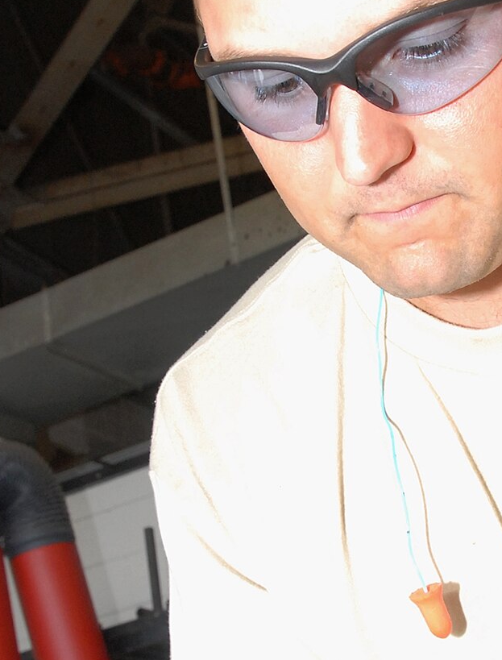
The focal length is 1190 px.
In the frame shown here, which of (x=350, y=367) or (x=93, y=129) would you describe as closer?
(x=350, y=367)

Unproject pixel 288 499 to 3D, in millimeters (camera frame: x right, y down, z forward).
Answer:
(42, 188, 1309)

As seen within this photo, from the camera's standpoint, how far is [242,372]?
4.56 feet

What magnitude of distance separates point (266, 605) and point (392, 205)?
0.49 metres

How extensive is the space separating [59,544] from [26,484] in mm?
233

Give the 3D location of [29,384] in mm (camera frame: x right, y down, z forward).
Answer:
(-819, 212, 4536)

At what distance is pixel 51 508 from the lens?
411 centimetres

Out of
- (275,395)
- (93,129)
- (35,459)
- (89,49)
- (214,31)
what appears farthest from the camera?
(93,129)

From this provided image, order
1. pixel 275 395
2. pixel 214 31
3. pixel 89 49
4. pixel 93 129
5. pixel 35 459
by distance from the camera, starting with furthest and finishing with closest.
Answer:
pixel 93 129 → pixel 89 49 → pixel 35 459 → pixel 275 395 → pixel 214 31

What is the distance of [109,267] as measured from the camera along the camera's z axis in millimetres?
4244

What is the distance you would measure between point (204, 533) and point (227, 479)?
70mm

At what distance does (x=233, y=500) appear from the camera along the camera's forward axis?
1351 millimetres

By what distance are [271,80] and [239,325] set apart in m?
0.39

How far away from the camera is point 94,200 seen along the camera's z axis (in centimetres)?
571

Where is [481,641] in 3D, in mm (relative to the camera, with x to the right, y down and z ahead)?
(234, 317, 1171)

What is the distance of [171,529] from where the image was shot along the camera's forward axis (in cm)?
141

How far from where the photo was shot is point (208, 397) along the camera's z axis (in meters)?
1.41

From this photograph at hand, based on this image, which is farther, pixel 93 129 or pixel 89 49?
pixel 93 129

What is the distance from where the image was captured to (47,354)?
171 inches

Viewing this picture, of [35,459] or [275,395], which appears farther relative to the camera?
[35,459]

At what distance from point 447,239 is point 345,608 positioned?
42cm

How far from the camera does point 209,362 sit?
1427 mm

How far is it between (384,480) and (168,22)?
4755 mm
